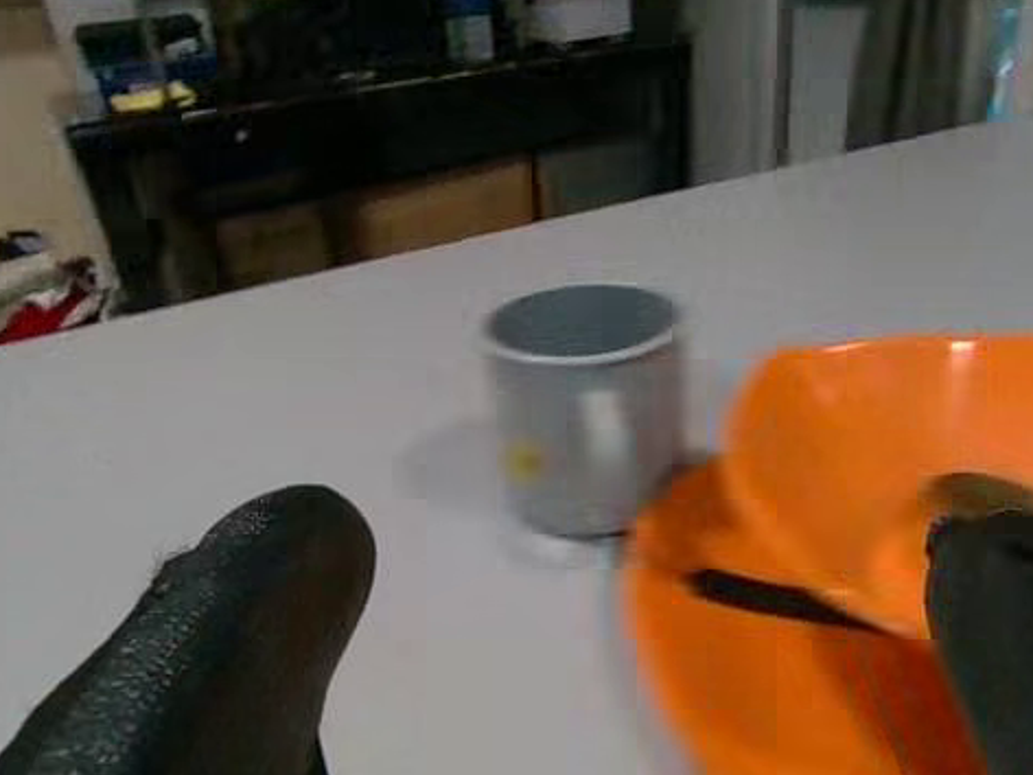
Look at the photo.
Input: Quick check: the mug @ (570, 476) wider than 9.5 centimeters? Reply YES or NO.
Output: NO
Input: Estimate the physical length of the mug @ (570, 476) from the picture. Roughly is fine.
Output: 10 centimeters
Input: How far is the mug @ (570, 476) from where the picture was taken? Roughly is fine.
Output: 32 centimeters
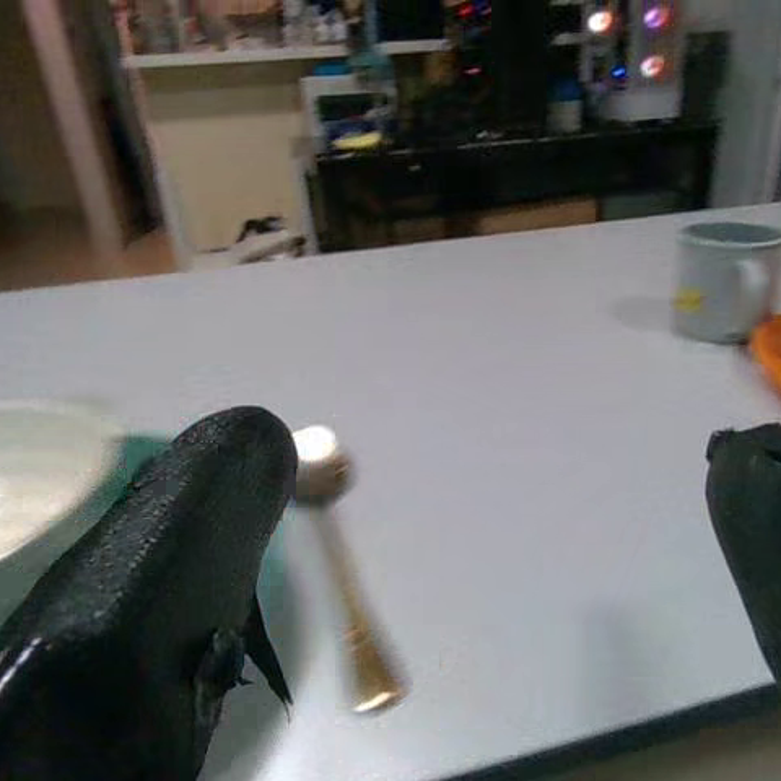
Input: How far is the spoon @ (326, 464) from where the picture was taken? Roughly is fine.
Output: 34 centimeters
